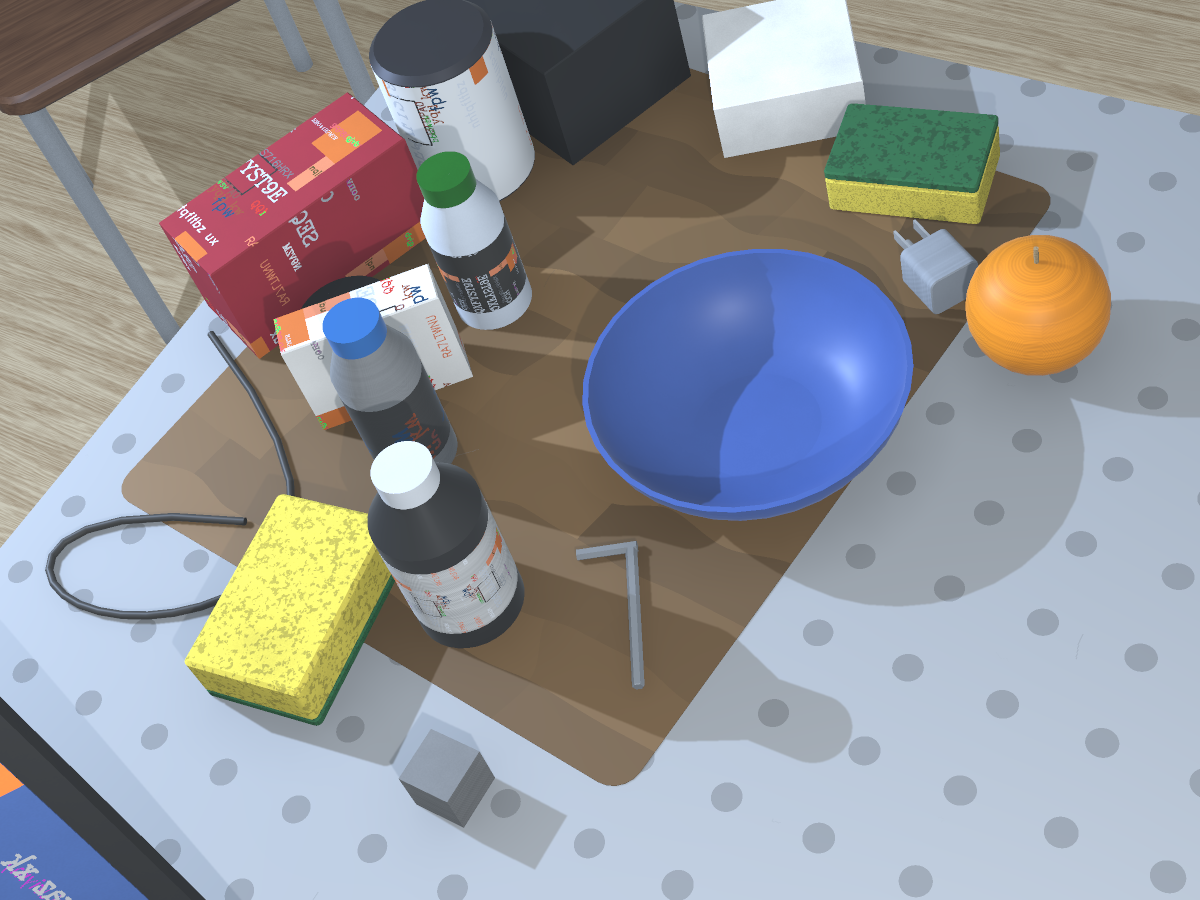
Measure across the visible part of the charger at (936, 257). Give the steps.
Physical span: about 3.4 cm
Endpoints: (908, 285), (955, 240)
Span in pixels = sqrt((955 - 908)^2 + (285 - 240)^2) = 65 px
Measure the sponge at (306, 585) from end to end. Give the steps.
Physical span: about 11.2 cm
Endpoints: (246, 705), (346, 509)
Span in pixels = sqrt((346 - 246)^2 + (705 - 509)^2) = 220 px
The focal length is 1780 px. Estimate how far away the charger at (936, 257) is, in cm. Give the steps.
Depth = focal length * physical span / span in pixels = 1780 * 3.4 / 65 = 93.1 cm
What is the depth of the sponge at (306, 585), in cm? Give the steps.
Depth = focal length * physical span / span in pixels = 1780 * 11.2 / 220 = 90.6 cm
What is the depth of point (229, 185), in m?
1.036
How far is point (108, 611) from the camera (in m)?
0.962
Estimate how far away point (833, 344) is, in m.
0.950
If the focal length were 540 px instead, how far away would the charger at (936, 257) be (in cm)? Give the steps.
Depth = focal length * physical span / span in pixels = 540 * 3.4 / 65 = 28.2 cm
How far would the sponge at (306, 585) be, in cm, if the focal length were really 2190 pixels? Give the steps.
Depth = focal length * physical span / span in pixels = 2190 * 11.2 / 220 = 111.5 cm
